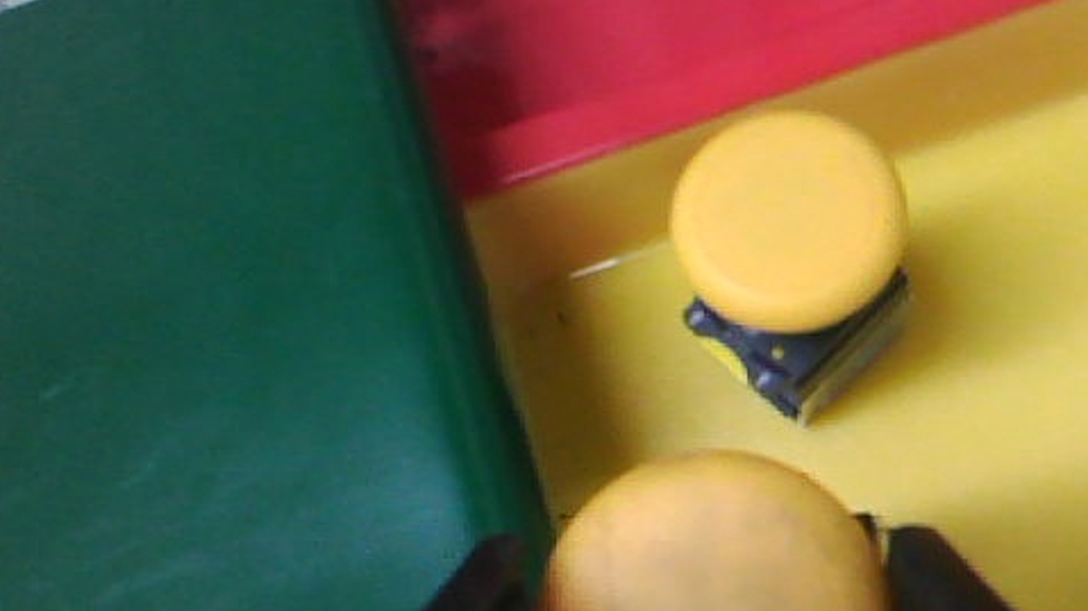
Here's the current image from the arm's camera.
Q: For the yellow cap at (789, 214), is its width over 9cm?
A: no
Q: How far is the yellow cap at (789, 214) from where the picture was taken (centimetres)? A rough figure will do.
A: 18cm
